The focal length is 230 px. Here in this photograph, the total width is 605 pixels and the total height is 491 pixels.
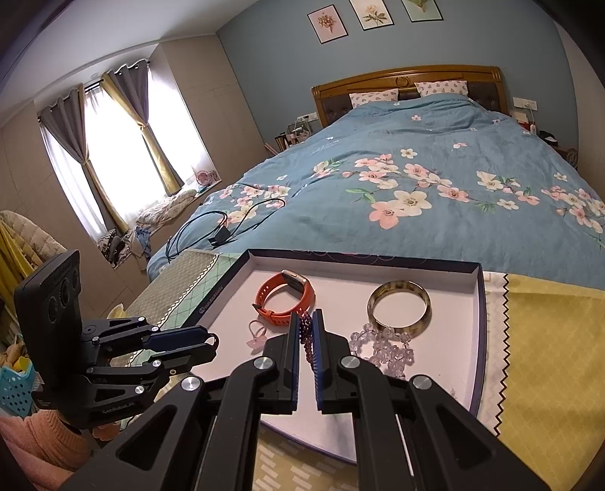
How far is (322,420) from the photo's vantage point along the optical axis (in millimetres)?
152

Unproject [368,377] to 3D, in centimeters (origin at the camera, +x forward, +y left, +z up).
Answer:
(7.1, -2.2, -4.0)

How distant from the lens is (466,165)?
58.1 centimetres

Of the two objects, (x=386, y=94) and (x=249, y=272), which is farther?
(x=386, y=94)

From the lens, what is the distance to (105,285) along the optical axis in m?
1.45

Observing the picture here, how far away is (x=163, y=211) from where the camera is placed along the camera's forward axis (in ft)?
6.18

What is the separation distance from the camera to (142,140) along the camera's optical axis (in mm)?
1791

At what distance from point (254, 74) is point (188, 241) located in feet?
7.95

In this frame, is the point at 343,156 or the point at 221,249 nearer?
the point at 221,249

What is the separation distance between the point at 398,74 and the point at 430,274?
2.08 metres

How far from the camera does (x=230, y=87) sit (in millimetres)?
2099

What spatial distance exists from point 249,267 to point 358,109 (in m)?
1.80

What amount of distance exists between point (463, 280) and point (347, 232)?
0.28 metres

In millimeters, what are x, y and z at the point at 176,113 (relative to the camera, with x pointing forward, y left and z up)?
(1875, 1387, 1621)

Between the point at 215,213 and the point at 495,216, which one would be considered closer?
the point at 495,216

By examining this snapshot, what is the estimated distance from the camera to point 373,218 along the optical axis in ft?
1.44

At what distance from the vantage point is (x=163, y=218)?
1.86m

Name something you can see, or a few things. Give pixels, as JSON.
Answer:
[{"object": "clear beads", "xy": [382, 348]}]
